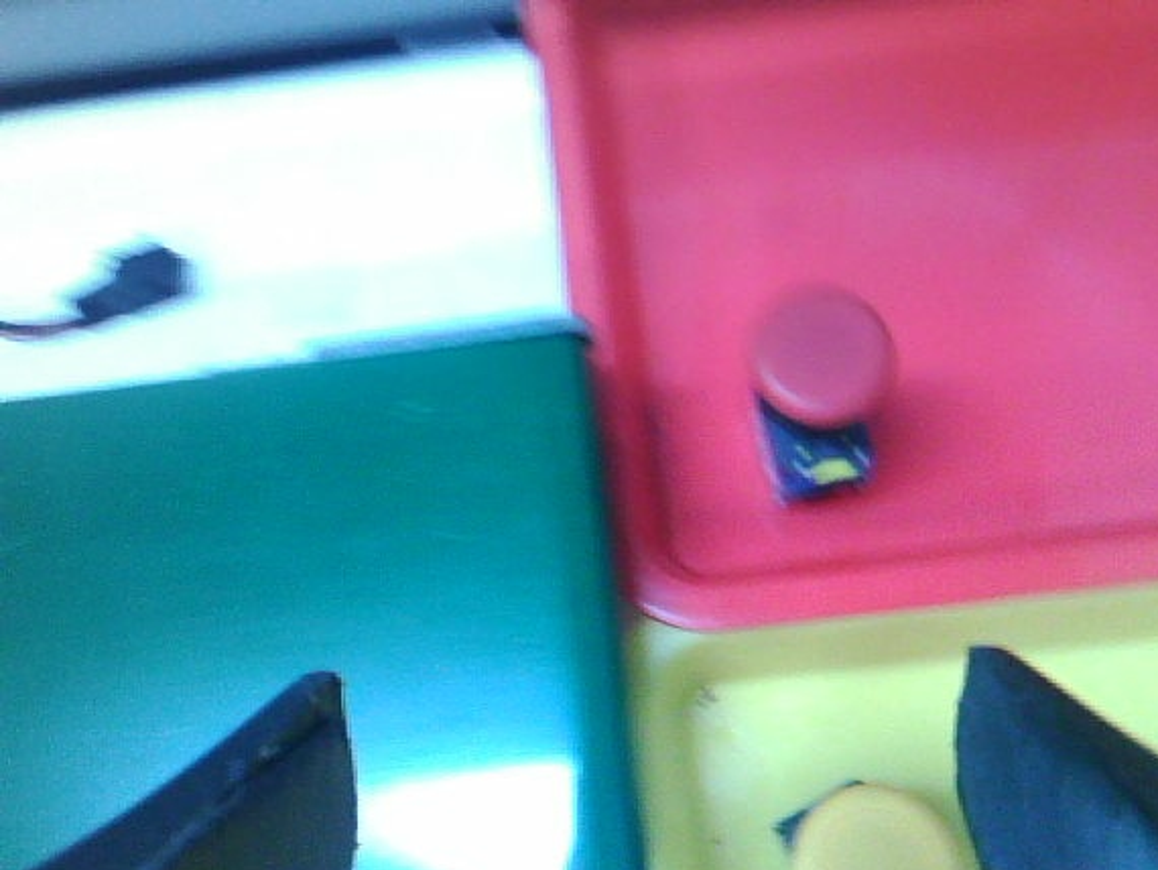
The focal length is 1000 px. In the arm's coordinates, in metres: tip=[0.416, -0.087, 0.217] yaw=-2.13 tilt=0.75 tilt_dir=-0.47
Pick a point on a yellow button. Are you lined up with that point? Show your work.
Yellow button: pixel (878, 864)
Going straight down, the gripper lands at: (728, 820)
Error right in the image ≈ 0.036 m
Error up in the image ≈ -0.014 m
Image right, in the arm's axes = (cos(yaw), sin(yaw)) = (cos(-2.13), sin(-2.13)) = (-0.531, -0.848)
Image up, in the arm's axes = (-sin(yaw), cos(yaw)) = (0.848, -0.531)
Move = error right · image right + error up · image up = 0.036 · (-0.531, -0.848) + (-0.014) · (0.848, -0.531) = (-0.031, -0.023) m
New position = tip + move = (0.416, -0.087) + (-0.031, -0.023) = (0.385, -0.110) m
Length of the move = √((-0.031)² + (-0.023)²) = 0.039 m
Lined up (within 0.02 m)? 0.039 ≥ 0.02, so no
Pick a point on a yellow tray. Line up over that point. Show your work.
Yellow tray: pixel (756, 720)
Going straight down, the gripper lands at: (728, 820)
Error right in the image ≈ 0.010 m
Error up in the image ≈ 0.029 m
Image right, in the arm's axes = (cos(yaw), sin(yaw)) = (cos(-2.13), sin(-2.13)) = (-0.531, -0.848)
Image up, in the arm's axes = (-sin(yaw), cos(yaw)) = (0.848, -0.531)
Move = error right · image right + error up · image up = 0.010 · (-0.531, -0.848) + 0.029 · (0.848, -0.531) = (0.019, -0.024) m
New position = tip + move = (0.416, -0.087) + (0.019, -0.024) = (0.435, -0.111) m
Length of the move = √(0.019² + (-0.024)²) = 0.031 m
Lined up before the move (within 0.02 m)? 0.031 ≥ 0.02, so no
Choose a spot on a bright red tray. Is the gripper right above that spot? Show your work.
Bright red tray: pixel (1053, 183)
Going straight down, the gripper lands at: (728, 820)
Error right in the image ≈ 0.129 m
Error up in the image ≈ 0.215 m
Image right, in the arm's axes = (cos(yaw), sin(yaw)) = (cos(-2.13), sin(-2.13)) = (-0.531, -0.848)
Image up, in the arm's axes = (-sin(yaw), cos(yaw)) = (0.848, -0.531)
Move = error right · image right + error up · image up = 0.129 · (-0.531, -0.848) + 0.215 · (0.848, -0.531) = (0.114, -0.224) m
New position = tip + move = (0.416, -0.087) + (0.114, -0.224) = (0.530, -0.311) m
Length of the move = √(0.114² + (-0.224)²) = 0.251 m
Lined up (within 0.02 m)? 0.251 ≥ 0.02, so no
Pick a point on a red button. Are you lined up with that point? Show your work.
Red button: pixel (823, 350)
Going straight down, the gripper lands at: (728, 820)
Error right in the image ≈ 0.033 m
Error up in the image ≈ 0.113 m
Image right, in the arm's axes = (cos(yaw), sin(yaw)) = (cos(-2.13), sin(-2.13)) = (-0.531, -0.848)
Image up, in the arm's axes = (-sin(yaw), cos(yaw)) = (0.848, -0.531)
Move = error right · image right + error up · image up = 0.033 · (-0.531, -0.848) + 0.113 · (0.848, -0.531) = (0.078, -0.088) m
New position = tip + move = (0.416, -0.087) + (0.078, -0.088) = (0.494, -0.175) m
Length of the move = √(0.078² + (-0.088)²) = 0.118 m
Lined up (within 0.02 m)? 0.118 ≥ 0.02, so no
